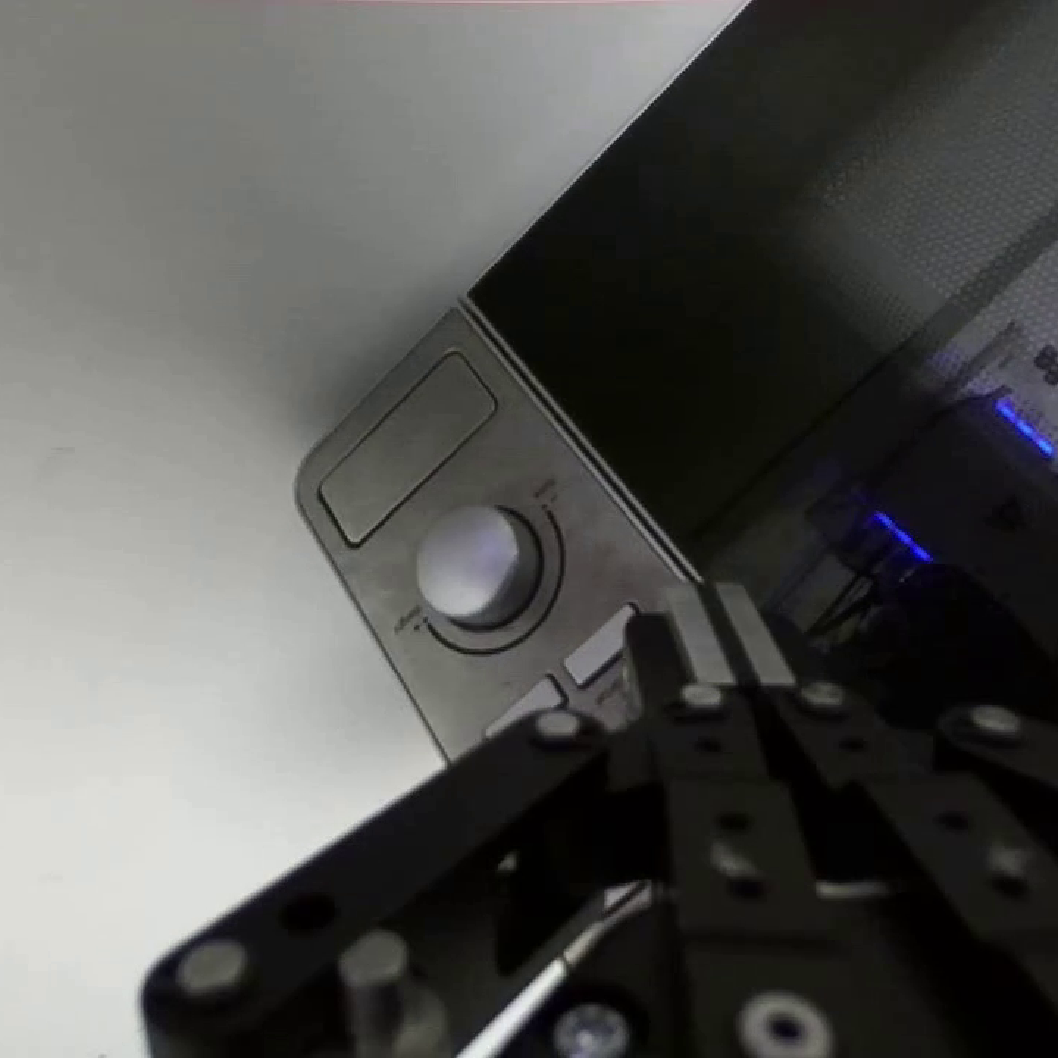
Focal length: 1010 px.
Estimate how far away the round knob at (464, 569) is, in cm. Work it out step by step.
Actual span: about 3.3 cm
Endpoints: (415, 569), (544, 569)
Span in the image = 544 - 415 = 129 px
Distance = focal length * actual span / span in the image = 1010 * 3.3 / 129 = 25.8 cm
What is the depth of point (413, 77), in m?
0.246
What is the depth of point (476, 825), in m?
0.102
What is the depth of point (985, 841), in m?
0.092
